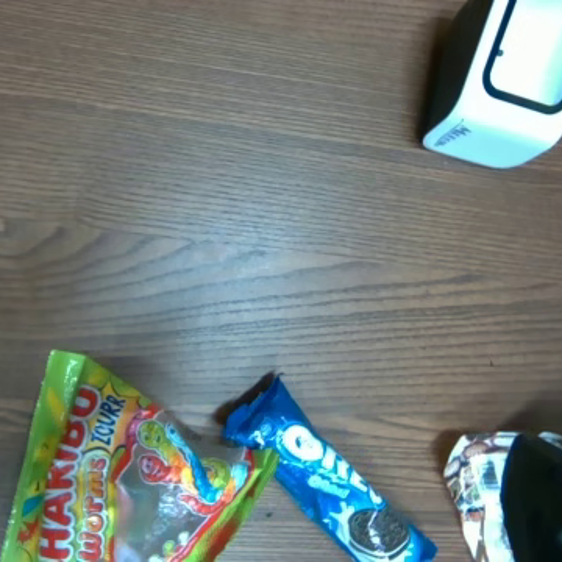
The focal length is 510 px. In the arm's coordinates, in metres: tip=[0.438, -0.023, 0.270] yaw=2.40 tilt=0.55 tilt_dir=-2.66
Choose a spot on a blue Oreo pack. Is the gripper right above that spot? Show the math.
Blue Oreo pack: at (339, 500)
Spot straight below the gripper: (147, 352)
Gap right in the picture ≈ 0.131 m
Gap up in the picture ≈ -0.101 m
Picture right, in the arm's axes = (cos(yaw), sin(yaw)) = (cos(2.40), sin(2.40)) = (-0.737, 0.675)
Picture up, in the arm's axes = (-sin(yaw), cos(yaw)) = (-0.675, -0.737)
Move = gap right × picture right + gap up × picture up = 0.131 × (-0.737, 0.675) + (-0.101) × (-0.675, -0.737) = (-0.028, 0.163) m
New position = tip + move = (0.438, -0.023) + (-0.028, 0.163) = (0.410, 0.140) m
Length of the move = √((-0.028)² + 0.163²) = 0.165 m
Lined up (within 0.02 m)? 0.165 ≥ 0.02, so no
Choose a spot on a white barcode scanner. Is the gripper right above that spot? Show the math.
White barcode scanner: at (523, 44)
Spot straight below the gripper: (147, 352)
Gap right in the picture ≈ 0.246 m
Gap up in the picture ≈ 0.214 m
Picture right, in the arm's axes = (cos(yaw), sin(yaw)) = (cos(2.40), sin(2.40)) = (-0.737, 0.675)
Picture up, in the arm's axes = (-sin(yaw), cos(yaw)) = (-0.675, -0.737)
Move = gap right × picture right + gap up × picture up = 0.246 × (-0.737, 0.675) + 0.214 × (-0.675, -0.737) = (-0.326, 0.008) m
New position = tip + move = (0.438, -0.023) + (-0.326, 0.008) = (0.112, -0.015) m
Length of the move = √((-0.326)² + 0.008²) = 0.326 m
Lined up (within 0.02 m)? 0.326 ≥ 0.02, so no
